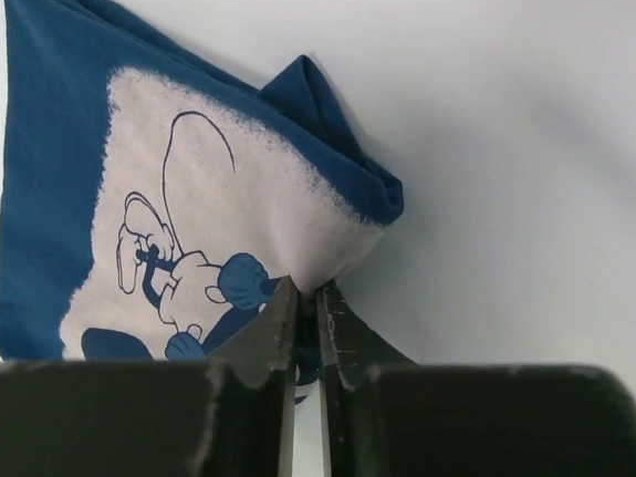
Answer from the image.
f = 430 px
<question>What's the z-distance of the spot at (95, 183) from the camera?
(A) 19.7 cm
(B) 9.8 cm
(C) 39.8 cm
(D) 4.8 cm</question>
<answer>A</answer>
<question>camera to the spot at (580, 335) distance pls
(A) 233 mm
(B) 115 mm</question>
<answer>B</answer>
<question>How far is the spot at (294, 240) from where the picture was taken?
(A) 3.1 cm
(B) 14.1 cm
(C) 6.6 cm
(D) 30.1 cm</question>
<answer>B</answer>
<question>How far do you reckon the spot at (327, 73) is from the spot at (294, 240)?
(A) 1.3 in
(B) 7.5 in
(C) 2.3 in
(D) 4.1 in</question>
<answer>C</answer>
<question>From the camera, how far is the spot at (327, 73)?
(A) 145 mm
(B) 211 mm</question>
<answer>A</answer>
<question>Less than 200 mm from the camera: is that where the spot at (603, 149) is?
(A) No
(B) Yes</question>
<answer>B</answer>
